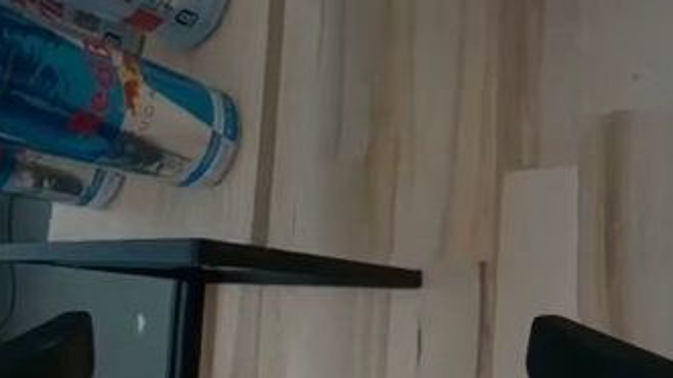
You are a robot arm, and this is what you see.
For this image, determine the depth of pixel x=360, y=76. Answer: approx. 0.468 m
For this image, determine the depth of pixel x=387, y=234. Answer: approx. 0.429 m
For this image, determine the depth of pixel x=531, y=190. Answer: approx. 0.376 m
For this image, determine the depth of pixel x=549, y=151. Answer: approx. 0.374 m
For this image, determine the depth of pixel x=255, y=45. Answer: approx. 0.321 m
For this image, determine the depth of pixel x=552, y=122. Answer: approx. 0.376 m
